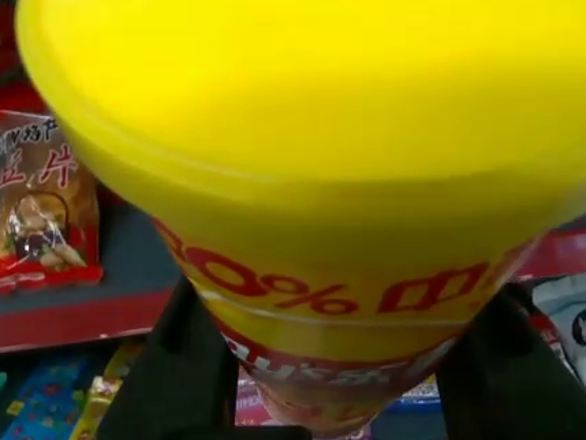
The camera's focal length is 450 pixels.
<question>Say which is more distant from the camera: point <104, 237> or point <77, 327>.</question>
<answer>point <104, 237></answer>
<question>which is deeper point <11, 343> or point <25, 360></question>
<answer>point <25, 360></answer>
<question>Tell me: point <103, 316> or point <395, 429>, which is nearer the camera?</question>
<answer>point <103, 316></answer>
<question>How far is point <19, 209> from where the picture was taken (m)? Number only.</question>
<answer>0.472</answer>
